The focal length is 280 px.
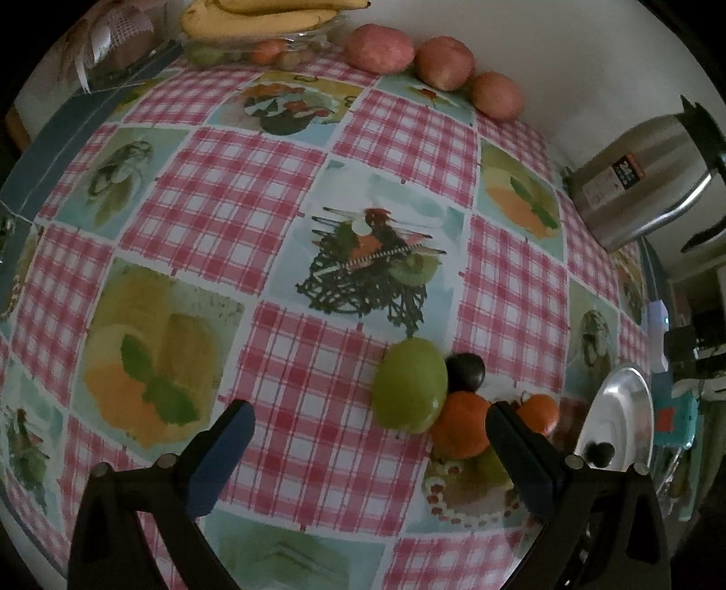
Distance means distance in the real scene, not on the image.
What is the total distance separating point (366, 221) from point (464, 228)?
0.258ft

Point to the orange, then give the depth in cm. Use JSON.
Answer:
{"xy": [461, 425], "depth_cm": 13.3}

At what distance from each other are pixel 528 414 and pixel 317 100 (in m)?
0.31

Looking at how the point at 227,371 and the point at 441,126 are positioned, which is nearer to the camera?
the point at 227,371

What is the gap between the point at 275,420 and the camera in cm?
14.2

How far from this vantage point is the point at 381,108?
211mm

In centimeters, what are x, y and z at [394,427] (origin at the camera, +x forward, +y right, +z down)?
(13.1, 1.3, 5.4)

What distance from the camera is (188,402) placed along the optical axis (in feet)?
0.43

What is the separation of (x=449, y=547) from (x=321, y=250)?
22.6 centimetres

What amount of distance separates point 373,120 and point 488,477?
0.950ft

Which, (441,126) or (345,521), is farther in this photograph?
(441,126)

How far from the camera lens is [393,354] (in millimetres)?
139

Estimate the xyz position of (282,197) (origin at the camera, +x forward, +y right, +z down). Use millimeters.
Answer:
(170, -58, -82)

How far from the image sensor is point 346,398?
15.4 cm

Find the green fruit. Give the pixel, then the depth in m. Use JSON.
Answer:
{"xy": [411, 385], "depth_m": 0.130}

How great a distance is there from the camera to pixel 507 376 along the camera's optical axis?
0.600ft

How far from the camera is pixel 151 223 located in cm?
14.3

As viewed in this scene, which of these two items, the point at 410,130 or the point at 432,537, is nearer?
the point at 432,537

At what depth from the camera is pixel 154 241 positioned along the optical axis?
14.2 centimetres
